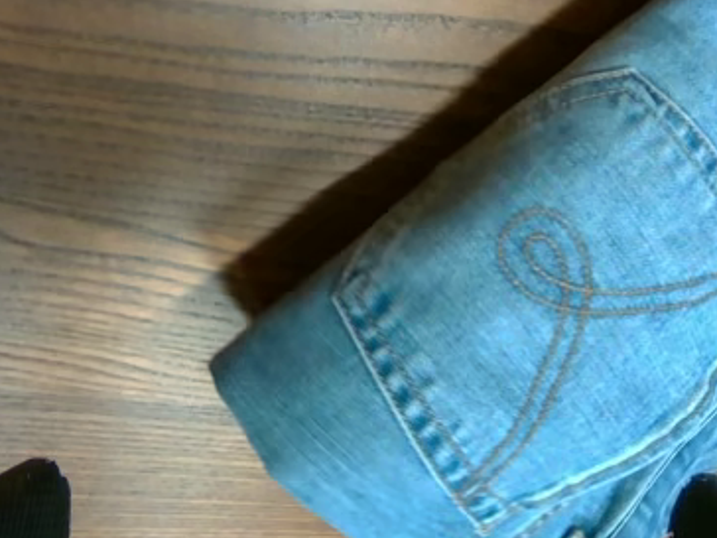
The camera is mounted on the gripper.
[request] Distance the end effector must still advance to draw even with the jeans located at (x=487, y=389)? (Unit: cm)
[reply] About 8.6 centimetres along the axis.
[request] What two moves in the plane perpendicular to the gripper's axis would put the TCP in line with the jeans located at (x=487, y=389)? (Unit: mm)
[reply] It's 35 millimetres right and 45 millimetres down in the gripper's frame.
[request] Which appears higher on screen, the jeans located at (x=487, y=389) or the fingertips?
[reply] The jeans located at (x=487, y=389) is higher in the picture.
